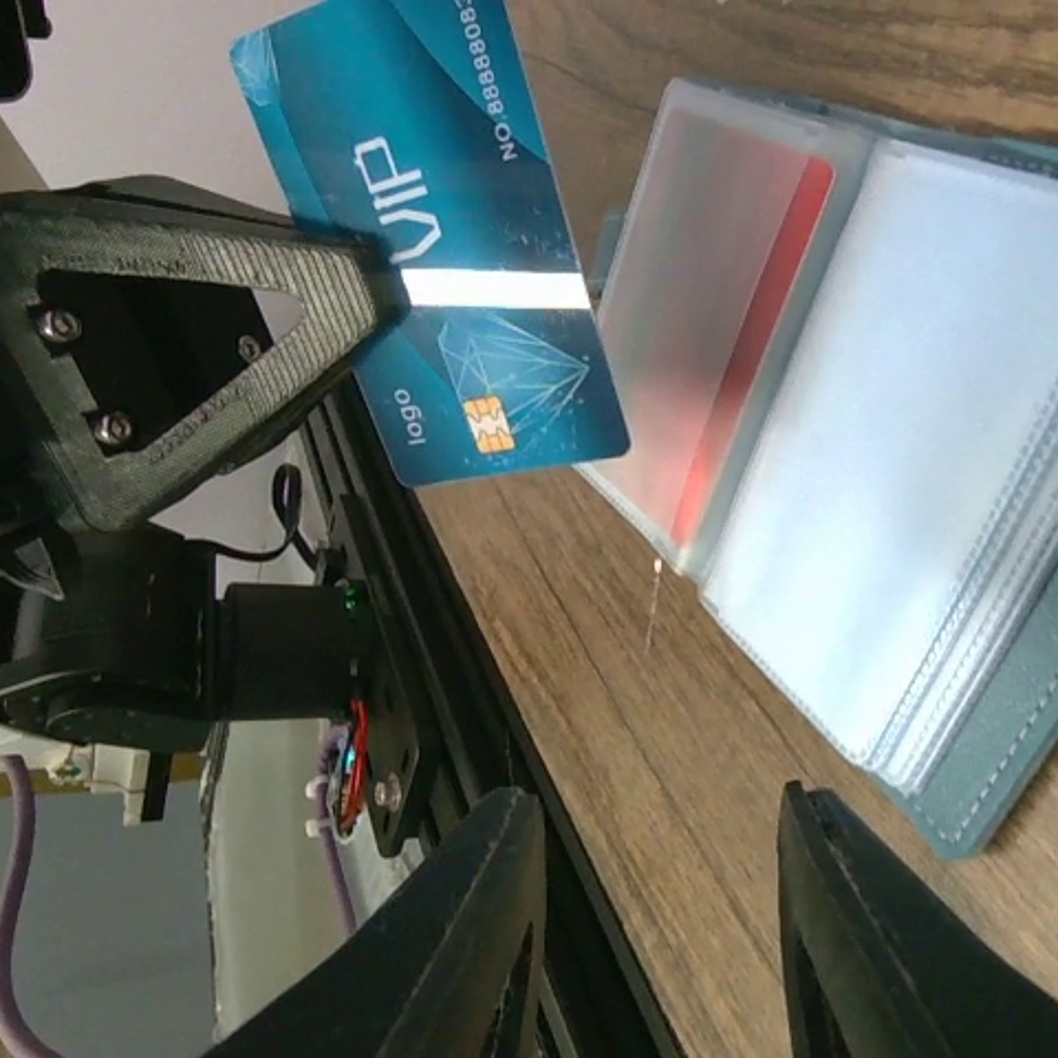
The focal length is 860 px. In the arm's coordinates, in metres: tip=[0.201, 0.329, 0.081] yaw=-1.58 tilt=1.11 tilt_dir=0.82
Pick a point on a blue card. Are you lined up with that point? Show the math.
Blue card: pixel (393, 104)
Where the gripper would land if lowered straight down: (1008, 806)
Gap right in the image ≈ -0.043 m
Gap up in the image ≈ 0.111 m
Image right, in the arm's axes = (cos(yaw), sin(yaw)) = (cos(-1.58), sin(-1.58)) = (-0.009, -1.000)
Image up, in the arm's axes = (-sin(yaw), cos(yaw)) = (1.000, -0.009)
Move = gap right × image right + gap up × image up = -0.043 × (-0.009, -1.000) + 0.111 × (1.000, -0.009) = (0.111, 0.042) m
Goal = tip + move = (0.201, 0.329) + (0.111, 0.042) = (0.312, 0.371) m
Length of the move = √(0.111² + 0.042²) = 0.119 m
Lined up (within 0.02 m)? 0.119 ≥ 0.02, so no
